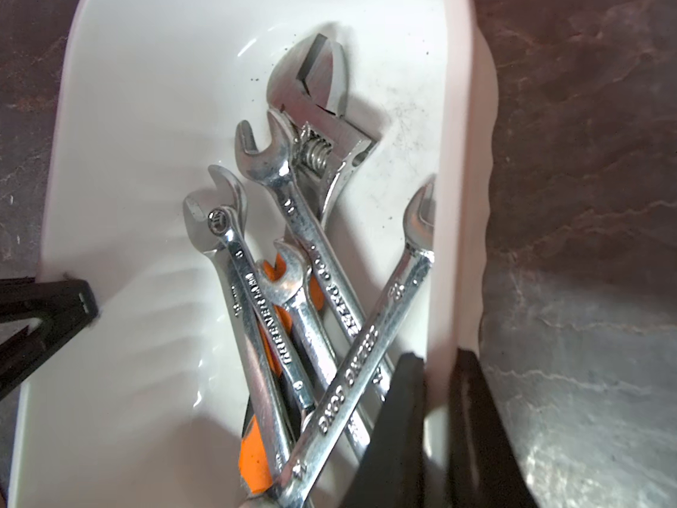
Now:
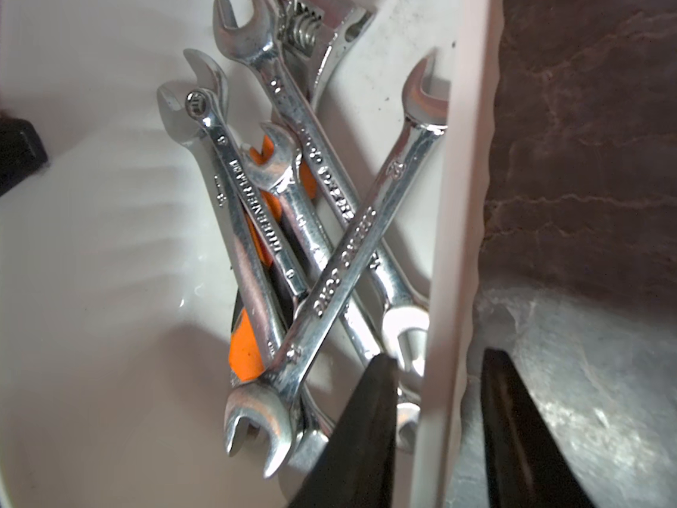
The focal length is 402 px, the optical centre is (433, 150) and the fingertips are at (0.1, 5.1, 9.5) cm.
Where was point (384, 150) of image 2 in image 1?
[386, 269]
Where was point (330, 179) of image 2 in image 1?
[337, 295]
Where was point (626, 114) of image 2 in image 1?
[583, 300]
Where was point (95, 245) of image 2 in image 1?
[119, 354]
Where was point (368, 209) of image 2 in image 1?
[371, 328]
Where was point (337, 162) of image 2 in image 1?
[343, 278]
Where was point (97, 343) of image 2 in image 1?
[114, 450]
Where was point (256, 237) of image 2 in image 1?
[268, 347]
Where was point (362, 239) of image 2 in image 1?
[365, 358]
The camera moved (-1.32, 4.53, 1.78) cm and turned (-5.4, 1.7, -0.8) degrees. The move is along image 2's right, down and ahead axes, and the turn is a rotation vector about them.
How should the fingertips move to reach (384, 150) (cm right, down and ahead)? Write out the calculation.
In image 1: (386, 269)
Lens distortion: small, but non-square pixels can throw off triangulation
Estimated depth ≈ 15.3 cm
Right of the camera = (x − centre x) × depth / focal length = (384 − 433) × 15.3 / 402 = -1.9 cm
Down from the camera = (y − centre y) × depth / focal length = (150 − 150) × 15.3 / 402 = 0.0 cm
Offset = (right, down, depth) − fingertips = (-1.9, 0.0, 15.3) − (0.1, 5.1, 9.5) = (-2.0, -5.1, 5.8) cm
Is that point where the fingertips would close? no
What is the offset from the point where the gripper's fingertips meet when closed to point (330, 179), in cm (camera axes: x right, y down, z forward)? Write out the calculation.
In image 1: (337, 295)
Lens distortion: small, but non-square pixels can throw off triangulation
Estimated depth ≈ 15.1 cm
Right of the camera = (x − centre x) × depth / focal length = (330 − 433) × 15.1 / 402 = -3.9 cm
Down from the camera = (y − centre y) × depth / focal length = (179 − 150) × 15.1 / 402 = 1.1 cm
Offset = (right, down, depth) − fingertips = (-3.9, 1.1, 15.1) − (0.1, 5.1, 9.5) = (-4.0, -4.0, 5.6) cm
Is that point where the fingertips would close? no
